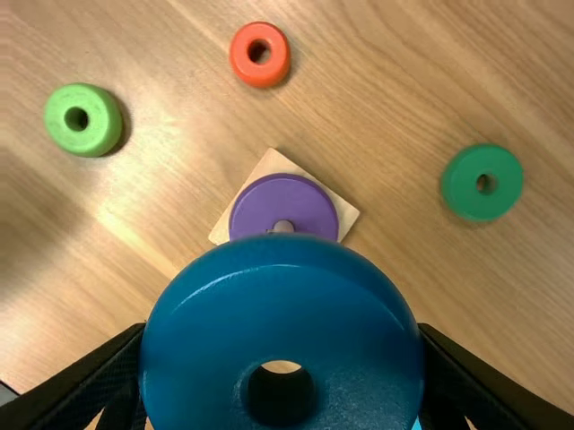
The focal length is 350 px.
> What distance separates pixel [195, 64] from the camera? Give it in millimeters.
The camera is 260 millimeters from pixel [195, 64].
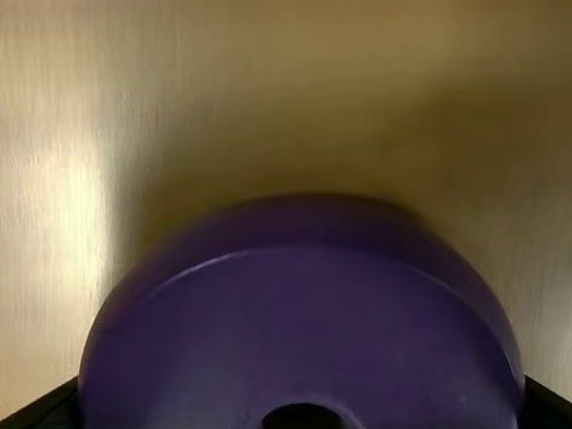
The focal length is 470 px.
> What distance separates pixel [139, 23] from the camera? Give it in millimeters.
The camera is 72 millimeters from pixel [139, 23].
